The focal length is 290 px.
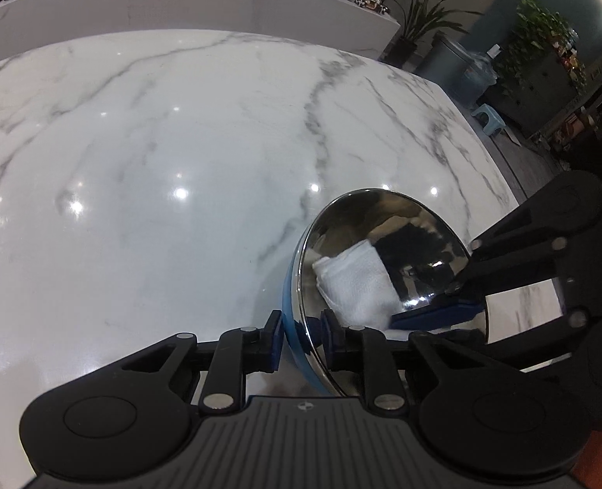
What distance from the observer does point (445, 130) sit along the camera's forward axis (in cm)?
41.6

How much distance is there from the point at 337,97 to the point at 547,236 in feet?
0.96

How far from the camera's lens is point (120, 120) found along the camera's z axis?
198 millimetres

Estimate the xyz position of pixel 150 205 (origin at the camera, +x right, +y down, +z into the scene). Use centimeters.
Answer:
(-10.3, -2.7, 18.0)

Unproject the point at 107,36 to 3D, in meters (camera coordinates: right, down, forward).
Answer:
(-0.252, -0.271, 0.239)

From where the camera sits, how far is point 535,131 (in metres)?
2.31

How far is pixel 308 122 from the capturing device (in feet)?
0.91

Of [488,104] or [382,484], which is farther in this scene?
[488,104]

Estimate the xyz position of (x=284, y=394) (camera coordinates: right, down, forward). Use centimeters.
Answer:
(-1.0, 9.0, 15.9)

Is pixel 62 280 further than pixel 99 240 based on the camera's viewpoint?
No

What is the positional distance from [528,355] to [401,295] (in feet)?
0.34

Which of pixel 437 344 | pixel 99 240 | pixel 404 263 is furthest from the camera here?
pixel 404 263

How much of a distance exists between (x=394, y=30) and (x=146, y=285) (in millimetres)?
1683

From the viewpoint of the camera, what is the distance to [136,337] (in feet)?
0.47

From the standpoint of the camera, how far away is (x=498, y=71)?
162.4cm

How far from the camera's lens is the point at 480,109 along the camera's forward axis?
1702mm

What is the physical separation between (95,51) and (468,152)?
568mm

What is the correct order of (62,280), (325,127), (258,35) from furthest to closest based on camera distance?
1. (258,35)
2. (325,127)
3. (62,280)

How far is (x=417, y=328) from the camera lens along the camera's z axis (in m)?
0.16

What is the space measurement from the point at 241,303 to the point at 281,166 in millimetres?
120

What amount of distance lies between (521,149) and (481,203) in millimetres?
2644

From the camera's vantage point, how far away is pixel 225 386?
6.7 cm

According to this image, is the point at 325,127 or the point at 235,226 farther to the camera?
the point at 325,127
